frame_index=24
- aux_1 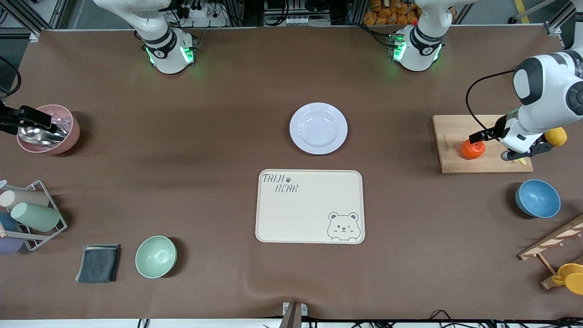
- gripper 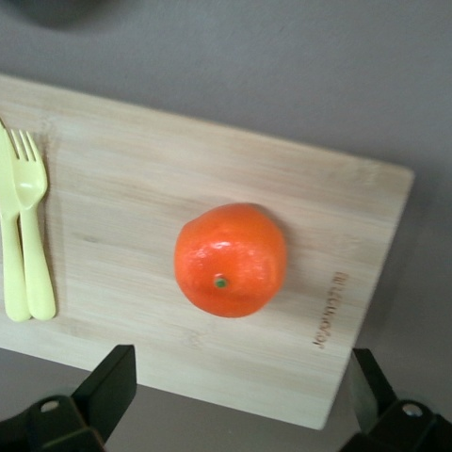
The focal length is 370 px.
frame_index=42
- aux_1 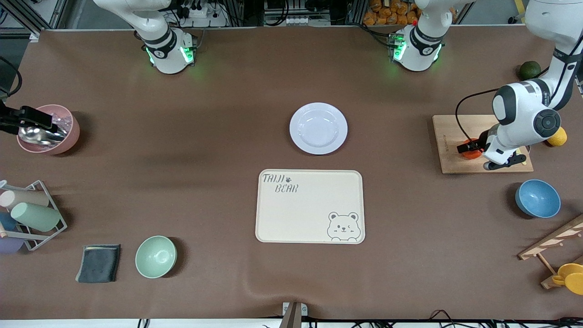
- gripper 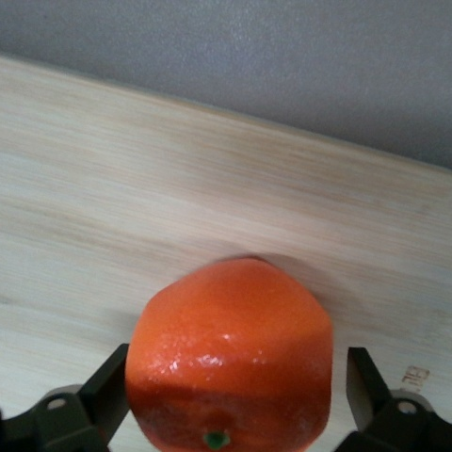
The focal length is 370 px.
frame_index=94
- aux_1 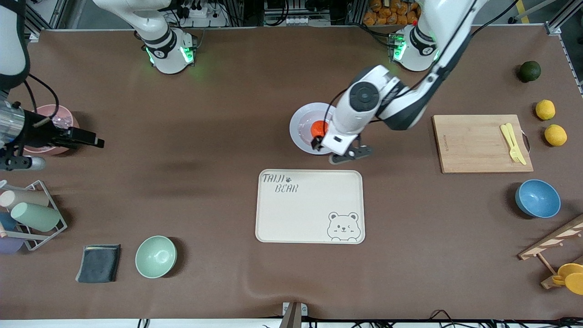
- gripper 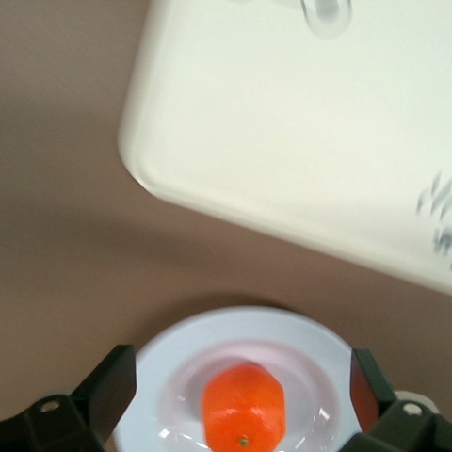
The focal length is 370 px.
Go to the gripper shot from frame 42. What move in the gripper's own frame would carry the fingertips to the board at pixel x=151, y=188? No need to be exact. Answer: Left by 4cm / up by 8cm / back by 1cm
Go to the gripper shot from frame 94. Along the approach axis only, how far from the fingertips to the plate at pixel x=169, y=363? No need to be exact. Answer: 13cm
